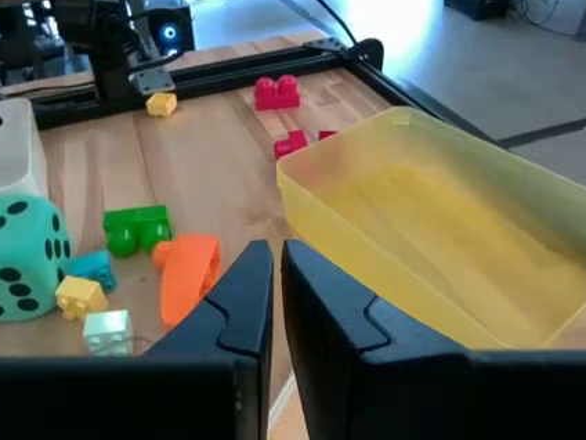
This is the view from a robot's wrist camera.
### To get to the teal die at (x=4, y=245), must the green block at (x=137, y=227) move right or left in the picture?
left

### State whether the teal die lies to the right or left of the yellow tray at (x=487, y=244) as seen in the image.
left

